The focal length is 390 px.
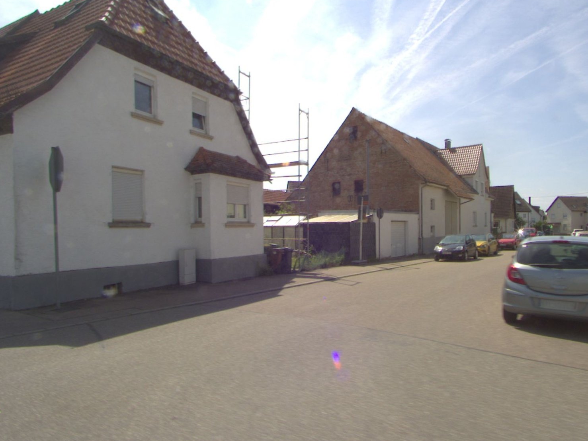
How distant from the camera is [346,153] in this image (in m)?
29.4

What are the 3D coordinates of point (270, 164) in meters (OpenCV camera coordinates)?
(-0.94, -2.23, 16.32)

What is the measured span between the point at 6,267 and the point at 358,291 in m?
8.02

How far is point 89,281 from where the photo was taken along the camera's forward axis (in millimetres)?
9301

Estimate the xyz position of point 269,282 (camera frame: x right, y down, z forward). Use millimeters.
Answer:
(-751, 1873, 12215)

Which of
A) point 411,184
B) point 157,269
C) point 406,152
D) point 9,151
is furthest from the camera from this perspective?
point 406,152

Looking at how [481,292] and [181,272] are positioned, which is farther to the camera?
[181,272]

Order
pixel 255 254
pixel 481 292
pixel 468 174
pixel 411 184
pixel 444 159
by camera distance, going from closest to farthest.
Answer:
pixel 481 292
pixel 255 254
pixel 411 184
pixel 468 174
pixel 444 159

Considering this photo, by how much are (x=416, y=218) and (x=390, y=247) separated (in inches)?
169

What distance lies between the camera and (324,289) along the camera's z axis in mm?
10972

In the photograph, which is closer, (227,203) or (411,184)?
(227,203)

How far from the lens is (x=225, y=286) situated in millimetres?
11372

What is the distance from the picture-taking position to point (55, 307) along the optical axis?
8318mm

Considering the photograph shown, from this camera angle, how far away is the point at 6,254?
829 cm

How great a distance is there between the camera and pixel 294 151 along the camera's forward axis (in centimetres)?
1643

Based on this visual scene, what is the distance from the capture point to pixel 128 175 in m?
10.5

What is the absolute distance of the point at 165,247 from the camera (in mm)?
11381

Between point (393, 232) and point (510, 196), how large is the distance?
52167mm

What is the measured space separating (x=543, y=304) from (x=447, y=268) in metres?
11.3

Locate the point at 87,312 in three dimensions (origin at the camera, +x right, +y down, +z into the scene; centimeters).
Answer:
(-409, 176, 785)

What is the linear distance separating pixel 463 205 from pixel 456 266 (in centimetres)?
1796

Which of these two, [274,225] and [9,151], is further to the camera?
[274,225]

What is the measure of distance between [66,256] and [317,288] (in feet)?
20.9
